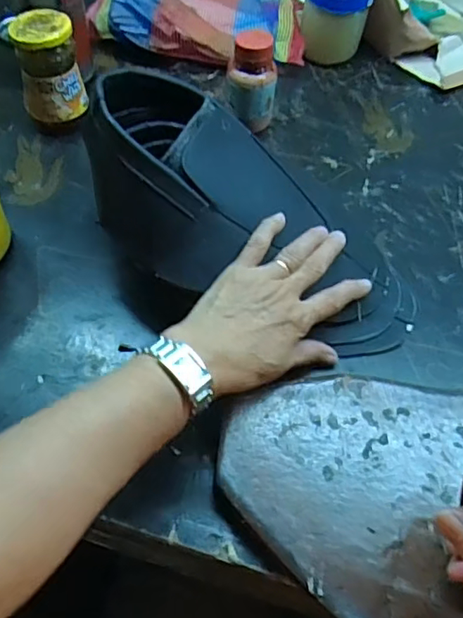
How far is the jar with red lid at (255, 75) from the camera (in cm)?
58.0
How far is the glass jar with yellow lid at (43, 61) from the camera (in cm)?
56.9
